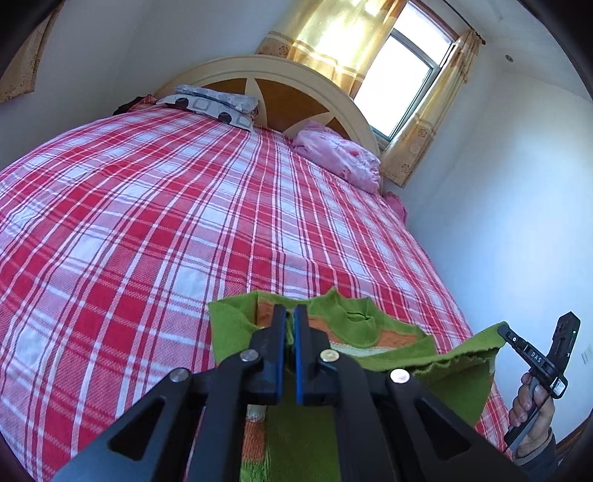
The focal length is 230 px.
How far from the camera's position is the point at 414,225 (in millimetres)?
2057

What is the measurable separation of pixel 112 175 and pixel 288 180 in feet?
1.803

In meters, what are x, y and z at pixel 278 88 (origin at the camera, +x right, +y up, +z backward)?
(-0.075, 1.093, -1.224)

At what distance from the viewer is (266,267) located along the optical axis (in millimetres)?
357

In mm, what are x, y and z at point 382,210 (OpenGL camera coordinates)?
(495, 224, -1117)

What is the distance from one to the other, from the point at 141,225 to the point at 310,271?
29.2 cm

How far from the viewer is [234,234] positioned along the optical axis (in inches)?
14.90

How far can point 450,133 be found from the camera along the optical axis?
1.463 metres

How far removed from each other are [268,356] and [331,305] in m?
0.280

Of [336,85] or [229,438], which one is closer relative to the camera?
[229,438]

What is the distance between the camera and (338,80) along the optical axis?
1.246 m

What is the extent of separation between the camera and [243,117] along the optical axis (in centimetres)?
110.1

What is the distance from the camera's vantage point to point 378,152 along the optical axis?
1511mm

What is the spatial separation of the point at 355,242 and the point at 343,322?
0.319m

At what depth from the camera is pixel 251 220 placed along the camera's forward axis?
0.439 meters

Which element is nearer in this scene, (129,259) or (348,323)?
(129,259)

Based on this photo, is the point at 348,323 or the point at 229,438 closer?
the point at 229,438
